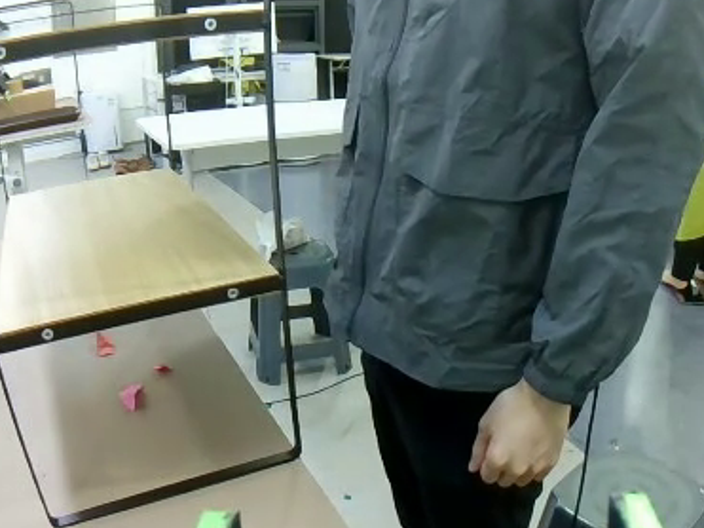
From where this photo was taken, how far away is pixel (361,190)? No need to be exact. 74 cm
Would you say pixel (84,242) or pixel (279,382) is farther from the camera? pixel (279,382)
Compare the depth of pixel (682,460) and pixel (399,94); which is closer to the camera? pixel (399,94)
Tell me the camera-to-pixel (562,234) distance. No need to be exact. 54 cm
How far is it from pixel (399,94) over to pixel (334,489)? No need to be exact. 139 cm
